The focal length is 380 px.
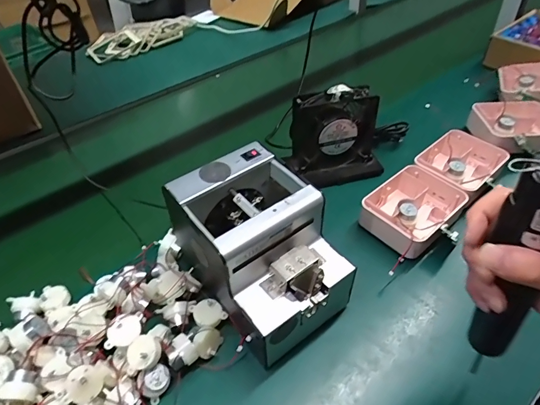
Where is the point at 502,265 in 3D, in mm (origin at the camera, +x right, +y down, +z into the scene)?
(146, 40, 240)

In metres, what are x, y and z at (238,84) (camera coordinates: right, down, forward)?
(-0.113, -0.420, 1.368)

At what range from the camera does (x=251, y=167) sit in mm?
423

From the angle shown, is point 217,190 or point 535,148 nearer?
point 217,190

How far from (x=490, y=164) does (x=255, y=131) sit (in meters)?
0.713

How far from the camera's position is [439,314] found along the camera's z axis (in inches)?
17.72

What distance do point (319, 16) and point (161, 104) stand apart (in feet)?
1.977

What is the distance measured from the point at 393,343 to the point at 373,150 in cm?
33.4

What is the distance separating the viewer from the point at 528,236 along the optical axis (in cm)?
23.7

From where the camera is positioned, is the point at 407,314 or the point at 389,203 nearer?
the point at 407,314

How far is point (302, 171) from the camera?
601mm

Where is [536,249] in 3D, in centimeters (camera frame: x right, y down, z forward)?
(16.7, 3.0, 24.0)

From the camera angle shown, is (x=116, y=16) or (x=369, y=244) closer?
(x=369, y=244)

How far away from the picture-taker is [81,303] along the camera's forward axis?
44.4 centimetres

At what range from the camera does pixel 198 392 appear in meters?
0.394

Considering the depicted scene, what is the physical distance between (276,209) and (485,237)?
18.3 centimetres

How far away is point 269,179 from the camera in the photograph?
45.8cm

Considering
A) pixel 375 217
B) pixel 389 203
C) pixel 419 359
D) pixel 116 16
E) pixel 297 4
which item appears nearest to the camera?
pixel 419 359

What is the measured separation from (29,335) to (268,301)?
0.252 metres

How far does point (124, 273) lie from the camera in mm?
468

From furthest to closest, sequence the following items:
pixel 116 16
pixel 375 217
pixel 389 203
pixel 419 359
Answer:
pixel 116 16, pixel 389 203, pixel 375 217, pixel 419 359

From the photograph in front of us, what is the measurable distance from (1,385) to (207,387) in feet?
0.639

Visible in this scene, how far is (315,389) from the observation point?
401 mm
